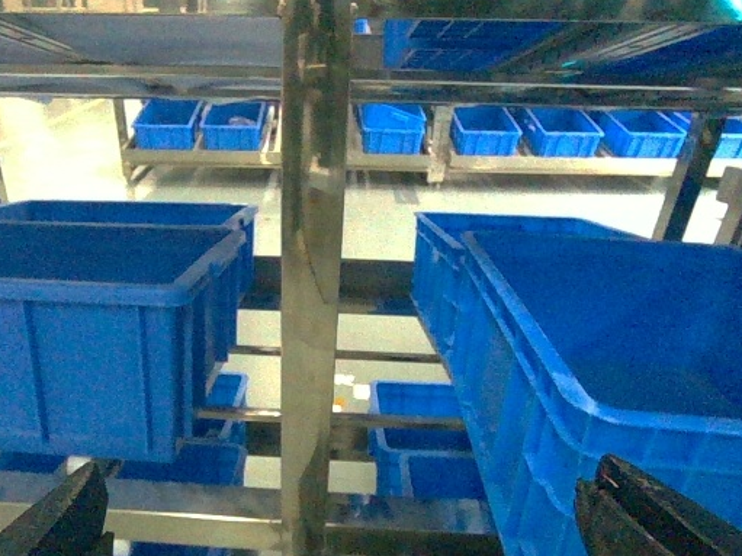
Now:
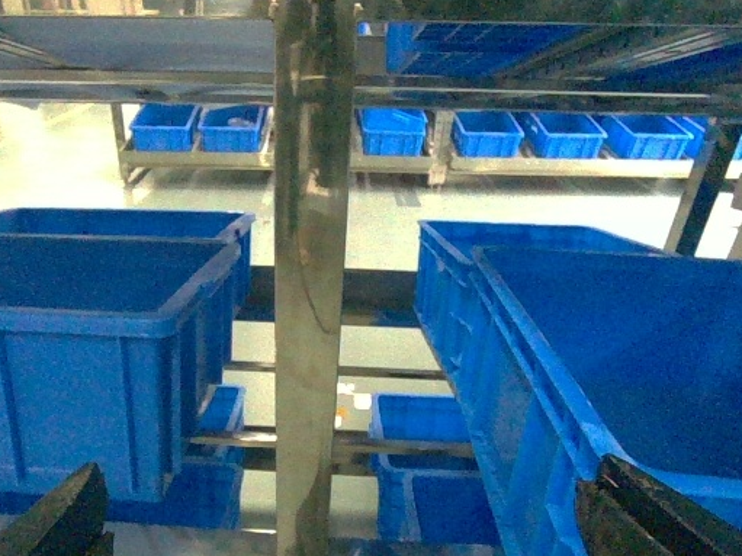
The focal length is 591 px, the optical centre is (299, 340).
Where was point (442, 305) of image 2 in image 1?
[436, 290]
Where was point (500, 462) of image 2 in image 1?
[486, 427]
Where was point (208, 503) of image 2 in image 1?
[214, 476]
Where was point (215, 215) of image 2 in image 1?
[219, 207]
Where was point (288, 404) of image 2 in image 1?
[292, 362]
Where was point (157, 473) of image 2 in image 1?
[170, 437]
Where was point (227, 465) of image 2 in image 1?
[231, 445]
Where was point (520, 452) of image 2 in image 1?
[503, 411]
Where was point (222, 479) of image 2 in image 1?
[227, 459]
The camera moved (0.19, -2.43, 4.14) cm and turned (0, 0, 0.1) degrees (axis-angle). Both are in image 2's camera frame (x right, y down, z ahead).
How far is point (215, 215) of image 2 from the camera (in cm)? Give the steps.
In image 1: (219, 207)
Lens distortion: small
With the camera's turn undone = (219, 207) rotated by (0, 0, -0.1) degrees = (219, 207)
Disparity in y = 207 − 215 = -8 px, too small to triangulate
Depth ≈ 104.7 cm
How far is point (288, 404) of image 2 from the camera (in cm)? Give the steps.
In image 1: (292, 362)
Lens distortion: small
With the camera's turn undone = (292, 362) rotated by (0, 0, -0.1) degrees = (292, 362)
Disparity in y = 362 − 404 = -42 px
Pixels from centre = 362 − 340 = 22 px
Depth = (focal length × move down − pixels from centre × move ahead) / disparity = (591 × (-2.43) − 22 × 4.14) / (-42) = (-1436.13 − 91.08) / (-42) = -1527.21 / (-42) = 36.4 cm
